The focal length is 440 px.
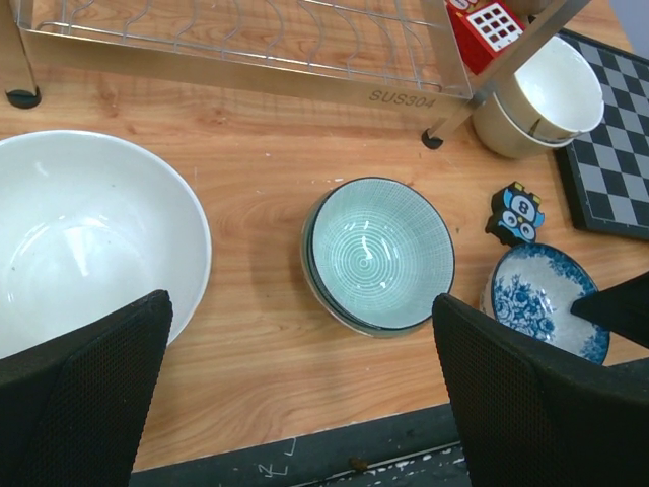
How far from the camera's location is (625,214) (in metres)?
0.524

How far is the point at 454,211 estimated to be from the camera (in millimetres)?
455

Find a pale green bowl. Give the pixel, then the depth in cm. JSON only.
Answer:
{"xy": [382, 253], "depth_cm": 34.0}

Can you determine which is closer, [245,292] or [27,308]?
[27,308]

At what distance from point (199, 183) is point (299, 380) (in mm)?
179

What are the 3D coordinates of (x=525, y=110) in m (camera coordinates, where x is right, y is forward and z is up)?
(0.191, 0.426, 0.127)

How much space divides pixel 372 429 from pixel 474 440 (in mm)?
249

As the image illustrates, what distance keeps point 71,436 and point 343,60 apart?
46.3cm

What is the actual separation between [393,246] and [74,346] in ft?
0.898

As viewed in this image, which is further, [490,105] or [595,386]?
[490,105]

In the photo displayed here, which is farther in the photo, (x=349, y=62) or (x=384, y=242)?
(x=349, y=62)

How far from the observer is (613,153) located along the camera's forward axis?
1.840 ft

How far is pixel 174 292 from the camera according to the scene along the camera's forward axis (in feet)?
0.901

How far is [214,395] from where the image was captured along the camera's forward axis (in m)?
0.305

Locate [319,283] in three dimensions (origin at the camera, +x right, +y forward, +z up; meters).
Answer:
(-0.003, 0.290, -0.026)

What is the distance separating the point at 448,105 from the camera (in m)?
0.412

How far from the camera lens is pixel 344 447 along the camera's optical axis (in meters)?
0.333

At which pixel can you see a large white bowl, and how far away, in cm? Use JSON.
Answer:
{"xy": [46, 239], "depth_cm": 28.1}

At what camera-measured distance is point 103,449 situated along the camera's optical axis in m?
0.099
